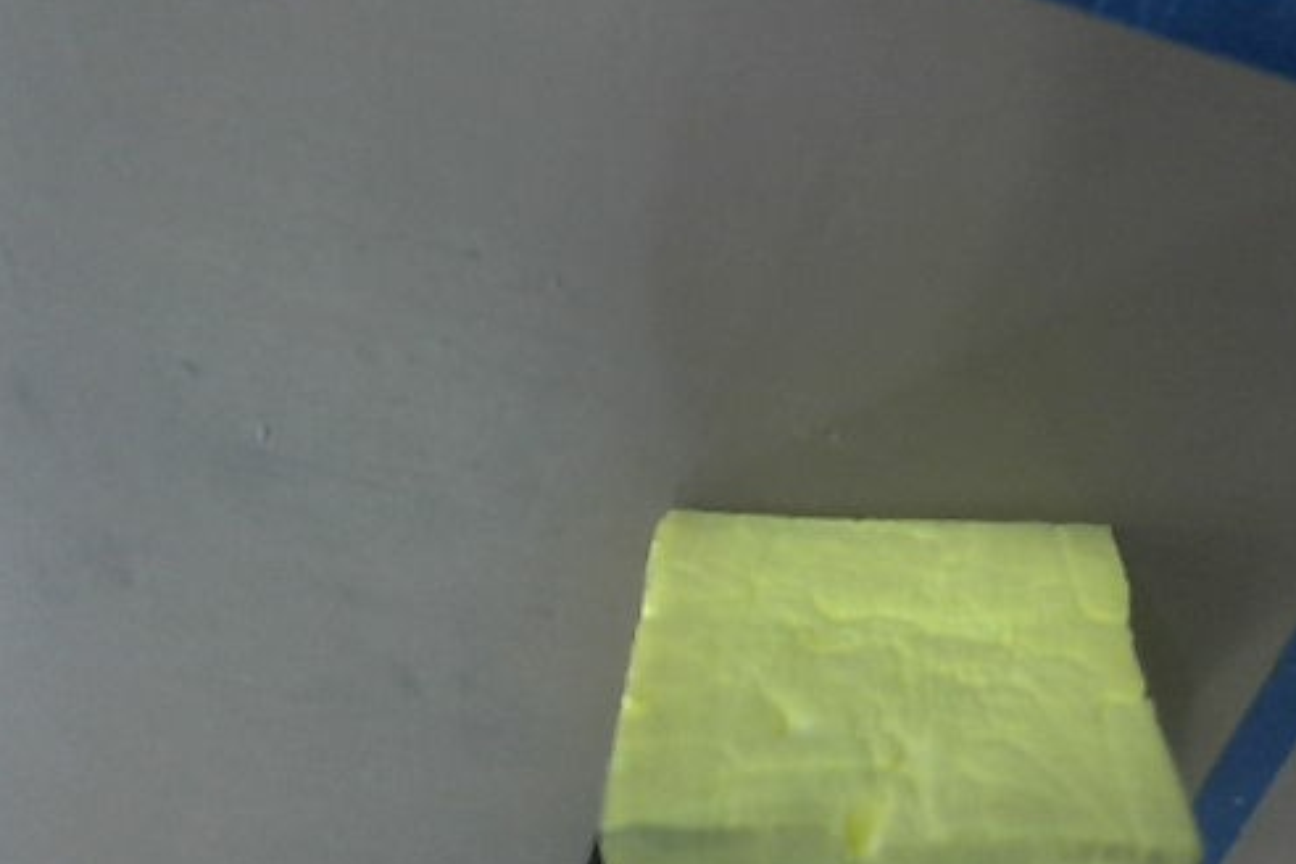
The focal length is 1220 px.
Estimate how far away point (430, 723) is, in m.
0.185
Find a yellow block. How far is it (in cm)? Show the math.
Location: (904, 844)
Endpoints: (609, 788), (1178, 788)
Size in pixels = 1178 - 609 = 569 px
Actual size ≈ 5.8 cm
Depth = focal length × actual size / size in pixels = 1220 × 5.8 / 569 = 12.4 cm
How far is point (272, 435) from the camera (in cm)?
16.4
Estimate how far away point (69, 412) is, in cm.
16.3
